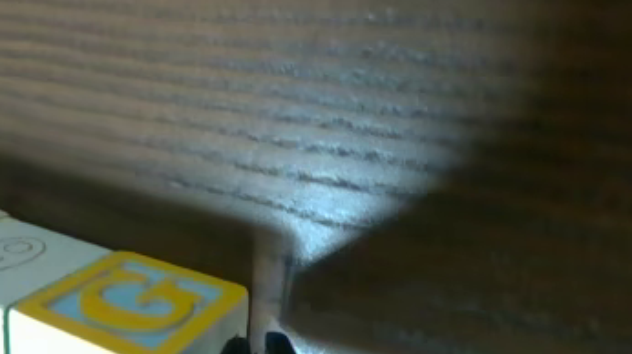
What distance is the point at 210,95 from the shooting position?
0.101m

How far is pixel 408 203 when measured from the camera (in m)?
0.094

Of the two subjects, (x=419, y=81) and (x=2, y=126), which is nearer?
(x=419, y=81)

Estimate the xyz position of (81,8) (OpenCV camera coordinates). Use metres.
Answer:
(-0.044, -0.032, 0.107)

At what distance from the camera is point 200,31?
0.099 metres

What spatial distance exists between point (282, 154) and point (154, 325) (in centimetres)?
3.4

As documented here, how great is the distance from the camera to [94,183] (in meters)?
0.115

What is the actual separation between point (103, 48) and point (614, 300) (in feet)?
0.304

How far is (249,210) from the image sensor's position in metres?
0.104

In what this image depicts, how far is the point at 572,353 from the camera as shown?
90mm

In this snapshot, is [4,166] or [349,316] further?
[4,166]

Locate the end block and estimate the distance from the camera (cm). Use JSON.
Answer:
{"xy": [125, 345], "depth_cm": 8.5}

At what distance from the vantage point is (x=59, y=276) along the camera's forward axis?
0.333 ft

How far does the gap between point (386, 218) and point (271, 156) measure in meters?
0.021

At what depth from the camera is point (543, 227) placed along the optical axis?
0.087 meters

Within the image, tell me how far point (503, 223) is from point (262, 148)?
0.039 m

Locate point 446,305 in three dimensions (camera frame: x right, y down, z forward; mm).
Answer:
(20, 20, 95)

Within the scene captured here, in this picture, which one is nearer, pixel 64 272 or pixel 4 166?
pixel 64 272
